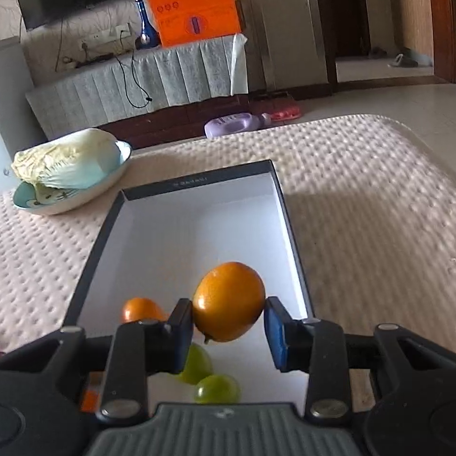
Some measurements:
Question: How much is the width of the orange fruit at x=229, y=295? Use a full sentence.
Answer: The real-world width of the orange fruit at x=229, y=295 is close to 3.2 centimetres.

Question: Need to know the nearer one: the orange fruit at x=229, y=295 or the box at x=192, y=4. Use a full sentence.
Answer: Of the orange fruit at x=229, y=295 and the box at x=192, y=4, the one in front from the camera's view is the orange fruit.

Question: If you stretched a string from the orange fruit at x=229, y=295 straight to the box at x=192, y=4, how long would it be? Use a full sentence.
Answer: The orange fruit at x=229, y=295 and the box at x=192, y=4 sit about 169.4 centimetres from each other.

